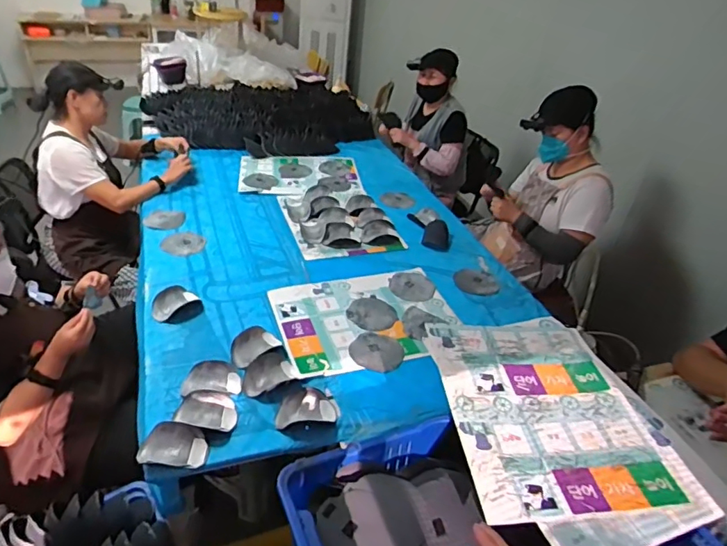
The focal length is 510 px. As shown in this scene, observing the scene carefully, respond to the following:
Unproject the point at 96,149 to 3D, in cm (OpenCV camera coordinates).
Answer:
(-112.9, -52.3, 211.1)

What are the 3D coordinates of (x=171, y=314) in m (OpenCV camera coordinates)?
(-0.555, 0.118, 1.466)

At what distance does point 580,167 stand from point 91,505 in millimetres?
1908

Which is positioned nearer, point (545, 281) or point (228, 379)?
point (228, 379)

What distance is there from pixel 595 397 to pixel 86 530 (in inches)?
44.77

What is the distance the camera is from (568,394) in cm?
119.1

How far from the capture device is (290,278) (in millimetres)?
1680

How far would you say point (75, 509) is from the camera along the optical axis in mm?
1104

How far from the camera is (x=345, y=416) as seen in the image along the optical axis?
1265 mm

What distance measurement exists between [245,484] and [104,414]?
23.01 inches

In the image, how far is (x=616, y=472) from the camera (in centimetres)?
101.1

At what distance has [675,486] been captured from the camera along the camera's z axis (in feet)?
3.41

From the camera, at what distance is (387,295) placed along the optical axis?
5.481 ft

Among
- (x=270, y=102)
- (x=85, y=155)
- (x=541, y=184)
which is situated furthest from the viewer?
(x=270, y=102)

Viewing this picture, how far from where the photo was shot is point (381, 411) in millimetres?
1276

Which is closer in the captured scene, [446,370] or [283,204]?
[446,370]

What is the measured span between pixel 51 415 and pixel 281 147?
1.57 meters

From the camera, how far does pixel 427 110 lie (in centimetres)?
257.3

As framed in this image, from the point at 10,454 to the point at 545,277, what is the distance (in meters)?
2.04

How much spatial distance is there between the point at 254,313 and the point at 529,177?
1.38m

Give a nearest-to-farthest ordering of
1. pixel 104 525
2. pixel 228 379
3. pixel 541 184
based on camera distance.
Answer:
pixel 104 525 < pixel 228 379 < pixel 541 184

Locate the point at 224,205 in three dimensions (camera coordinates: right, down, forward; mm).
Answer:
(-561, -272, 2040)

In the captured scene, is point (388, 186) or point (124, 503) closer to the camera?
point (124, 503)
